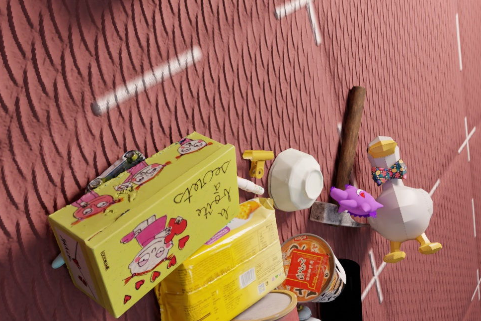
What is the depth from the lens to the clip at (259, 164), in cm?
75.6
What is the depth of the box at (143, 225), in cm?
56.0
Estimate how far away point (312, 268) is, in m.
0.794
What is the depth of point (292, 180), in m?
0.792
